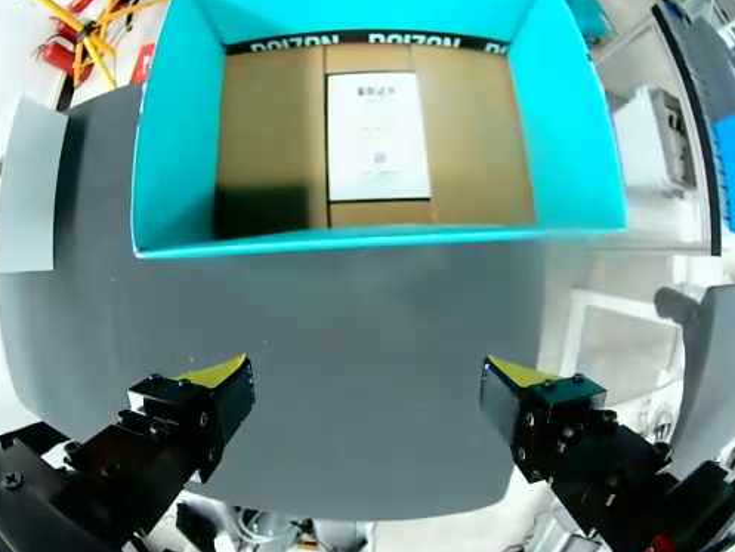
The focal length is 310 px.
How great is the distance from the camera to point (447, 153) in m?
0.336

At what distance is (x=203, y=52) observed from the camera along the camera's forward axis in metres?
0.253

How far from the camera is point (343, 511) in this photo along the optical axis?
1.248 feet

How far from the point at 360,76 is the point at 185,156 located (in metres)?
0.225

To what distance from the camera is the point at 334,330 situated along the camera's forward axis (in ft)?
1.165

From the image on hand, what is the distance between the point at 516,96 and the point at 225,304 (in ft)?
1.495

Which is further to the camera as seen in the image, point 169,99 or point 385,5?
point 385,5

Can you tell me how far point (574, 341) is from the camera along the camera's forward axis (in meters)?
0.368

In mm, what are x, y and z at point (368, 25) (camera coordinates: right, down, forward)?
(1, -294, 282)

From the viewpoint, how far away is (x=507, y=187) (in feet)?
1.106

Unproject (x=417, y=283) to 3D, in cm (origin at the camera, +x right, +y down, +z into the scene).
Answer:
(5.7, 0.9, 35.1)

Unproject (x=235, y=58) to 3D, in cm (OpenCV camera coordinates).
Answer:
(-17.9, -28.7, 31.6)

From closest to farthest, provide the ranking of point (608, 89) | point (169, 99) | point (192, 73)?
1. point (169, 99)
2. point (192, 73)
3. point (608, 89)

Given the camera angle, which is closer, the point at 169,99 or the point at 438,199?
the point at 169,99

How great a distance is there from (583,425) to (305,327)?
32.1 centimetres

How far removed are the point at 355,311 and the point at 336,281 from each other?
0.040 meters

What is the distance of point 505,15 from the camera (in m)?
0.243

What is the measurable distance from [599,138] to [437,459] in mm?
426

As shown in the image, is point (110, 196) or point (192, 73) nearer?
point (192, 73)

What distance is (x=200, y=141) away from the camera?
0.941 feet

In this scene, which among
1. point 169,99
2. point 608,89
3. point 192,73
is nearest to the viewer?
point 169,99

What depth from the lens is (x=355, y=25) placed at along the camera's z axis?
28.2 cm

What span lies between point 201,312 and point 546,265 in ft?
1.443
